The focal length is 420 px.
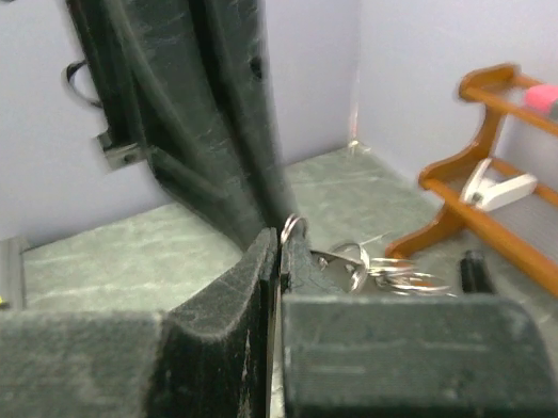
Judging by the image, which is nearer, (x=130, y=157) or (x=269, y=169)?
(x=269, y=169)

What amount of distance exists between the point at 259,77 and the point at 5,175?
2.298ft

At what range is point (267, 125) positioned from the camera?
0.159 metres

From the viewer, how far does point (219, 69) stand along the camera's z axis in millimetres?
153

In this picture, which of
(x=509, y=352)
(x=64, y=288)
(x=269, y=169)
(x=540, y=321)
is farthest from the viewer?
(x=64, y=288)

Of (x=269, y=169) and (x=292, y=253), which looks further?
(x=269, y=169)

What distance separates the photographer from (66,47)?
2.077 feet

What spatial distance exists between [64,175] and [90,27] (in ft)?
2.225

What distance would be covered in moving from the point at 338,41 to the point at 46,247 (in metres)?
0.683

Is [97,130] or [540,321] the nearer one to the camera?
[540,321]

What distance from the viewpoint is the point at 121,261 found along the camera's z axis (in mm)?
719

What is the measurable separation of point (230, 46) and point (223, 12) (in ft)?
0.038

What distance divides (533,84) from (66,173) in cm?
75.1

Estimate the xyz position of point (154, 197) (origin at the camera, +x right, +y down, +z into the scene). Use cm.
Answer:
(-25.3, -2.4, 86.3)

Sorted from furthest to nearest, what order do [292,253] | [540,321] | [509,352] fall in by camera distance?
[540,321] > [292,253] > [509,352]

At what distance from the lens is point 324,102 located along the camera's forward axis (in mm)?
928

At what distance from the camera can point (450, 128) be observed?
0.737 m

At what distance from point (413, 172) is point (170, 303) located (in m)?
0.549

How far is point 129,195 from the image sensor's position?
32.62 inches

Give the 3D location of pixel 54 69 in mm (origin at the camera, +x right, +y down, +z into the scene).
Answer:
(-343, -213, 644)

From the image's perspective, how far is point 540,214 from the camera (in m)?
0.548

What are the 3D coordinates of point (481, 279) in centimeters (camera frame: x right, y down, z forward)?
(28.8, 10.1, 58.6)

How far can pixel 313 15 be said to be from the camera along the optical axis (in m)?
0.792
